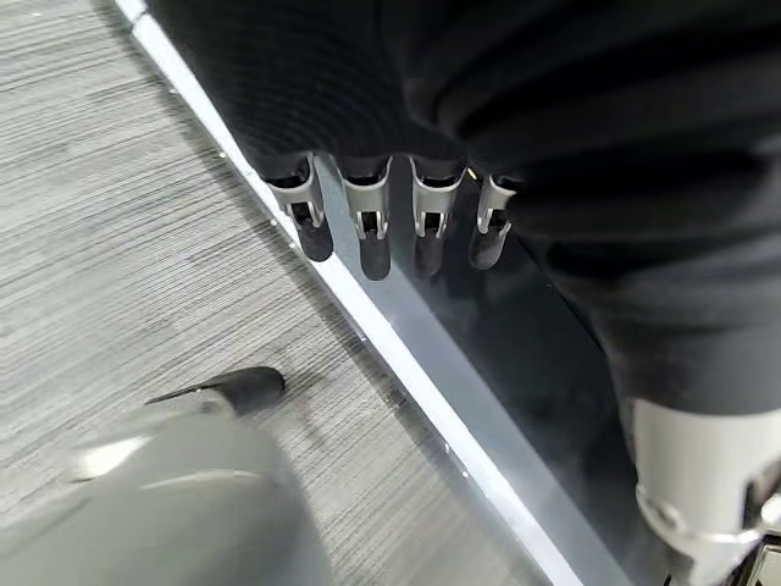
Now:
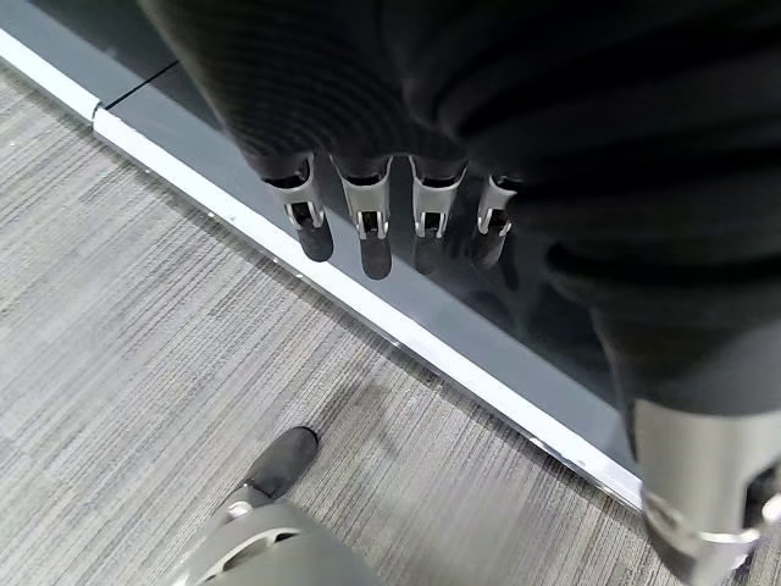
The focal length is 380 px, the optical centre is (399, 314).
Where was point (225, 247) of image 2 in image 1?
[227, 198]
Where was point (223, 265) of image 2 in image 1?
[219, 216]
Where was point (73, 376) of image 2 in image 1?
[15, 276]
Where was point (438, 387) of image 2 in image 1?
[395, 406]
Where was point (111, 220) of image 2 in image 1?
[115, 129]
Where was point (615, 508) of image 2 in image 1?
[523, 573]
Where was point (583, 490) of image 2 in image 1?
[499, 547]
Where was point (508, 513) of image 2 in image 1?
[424, 550]
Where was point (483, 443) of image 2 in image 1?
[421, 474]
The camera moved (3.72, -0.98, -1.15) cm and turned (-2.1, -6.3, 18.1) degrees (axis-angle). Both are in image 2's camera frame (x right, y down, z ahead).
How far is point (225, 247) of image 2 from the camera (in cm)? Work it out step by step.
Match in image 1: (227, 198)
Lens distortion: small
With the camera's turn undone = (227, 198) rotated by (2.1, 6.3, -18.1) degrees = (245, 239)
Shift in x = 245 − 225 = 20 px
Pixels from centre = 245 − 399 = -154 px
Depth = (focal length × move right − pixels from centre × move ahead) / shift = (380 × 3.72 − (-154) × (-1.15)) / 20 = (1413.6 − 177.1) / 20 = 1236.5 / 20 = 61.8 cm
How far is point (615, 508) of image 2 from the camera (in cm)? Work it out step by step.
Match in image 1: (523, 573)
Lens distortion: small
With the camera's turn undone = (523, 573) rotated by (2.1, 6.3, -18.1) degrees = (643, 508)
Shift in x = 643 − 615 = 28 px
Pixels from centre = 643 − 399 = 244 px
Depth = (focal length × move right − pixels from centre × move ahead) / shift = (380 × 3.72 − 244 × (-1.15)) / 28 = (1413.6 − (-280.6)) / 28 = 1694.2 / 28 = 60.5 cm
